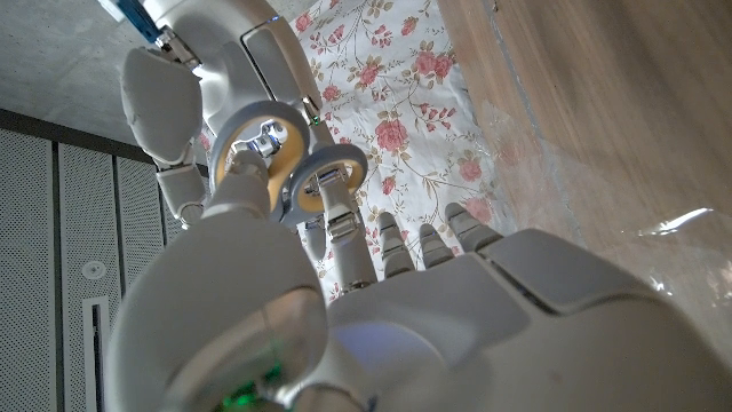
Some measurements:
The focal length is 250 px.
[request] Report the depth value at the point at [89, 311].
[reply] Approximately 40.9 inches.
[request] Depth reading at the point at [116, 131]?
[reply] Approximately 49.2 inches.
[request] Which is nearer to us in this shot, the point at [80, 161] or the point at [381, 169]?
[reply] Looks like the point at [381, 169].
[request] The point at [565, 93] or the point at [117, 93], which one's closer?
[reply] The closer one is the point at [565, 93].
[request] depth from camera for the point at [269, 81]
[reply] Approximately 7.2 inches.
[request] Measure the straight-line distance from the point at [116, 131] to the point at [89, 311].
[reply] About 30.6 inches.
